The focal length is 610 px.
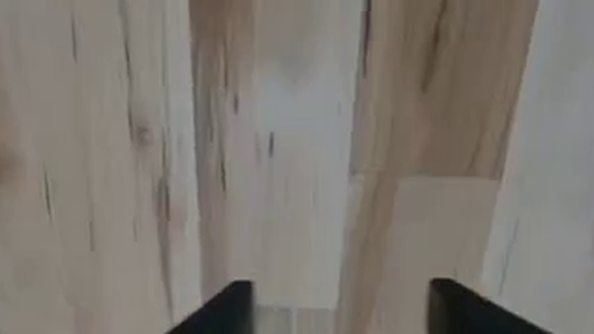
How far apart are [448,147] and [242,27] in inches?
2.58

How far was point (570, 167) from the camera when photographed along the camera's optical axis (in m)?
0.173

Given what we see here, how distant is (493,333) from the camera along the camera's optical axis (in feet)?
0.266

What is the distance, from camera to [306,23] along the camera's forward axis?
0.520 feet

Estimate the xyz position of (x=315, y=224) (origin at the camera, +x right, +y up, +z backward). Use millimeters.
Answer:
(6, -17, -183)

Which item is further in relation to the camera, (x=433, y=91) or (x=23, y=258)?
(x=23, y=258)

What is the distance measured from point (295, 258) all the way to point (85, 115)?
0.246 feet

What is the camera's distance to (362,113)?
16.8cm

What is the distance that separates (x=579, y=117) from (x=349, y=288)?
84mm

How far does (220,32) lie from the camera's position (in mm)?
160

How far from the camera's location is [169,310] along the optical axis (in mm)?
199

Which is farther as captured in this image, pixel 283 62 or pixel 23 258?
pixel 23 258

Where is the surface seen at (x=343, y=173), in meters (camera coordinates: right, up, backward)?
(0.014, -0.002, -0.176)

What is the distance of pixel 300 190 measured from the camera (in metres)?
0.179

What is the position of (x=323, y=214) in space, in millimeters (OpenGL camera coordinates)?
(8, -14, -182)

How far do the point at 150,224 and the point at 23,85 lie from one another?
54 mm

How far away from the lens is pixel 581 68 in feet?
0.527

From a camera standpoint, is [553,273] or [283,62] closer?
[283,62]

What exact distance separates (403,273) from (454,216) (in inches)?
0.96

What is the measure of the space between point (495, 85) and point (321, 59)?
0.154 feet

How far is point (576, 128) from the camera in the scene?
0.168m
